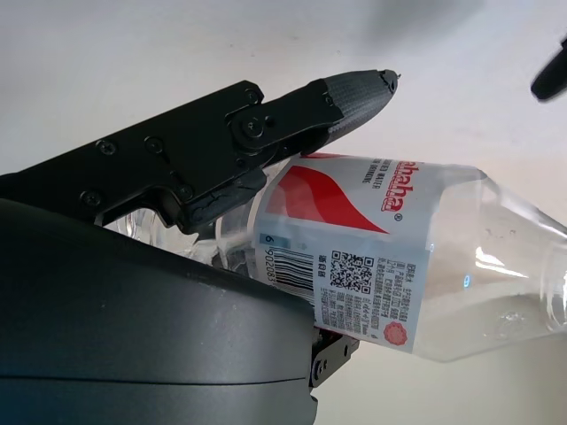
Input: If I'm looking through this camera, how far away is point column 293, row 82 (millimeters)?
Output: 265
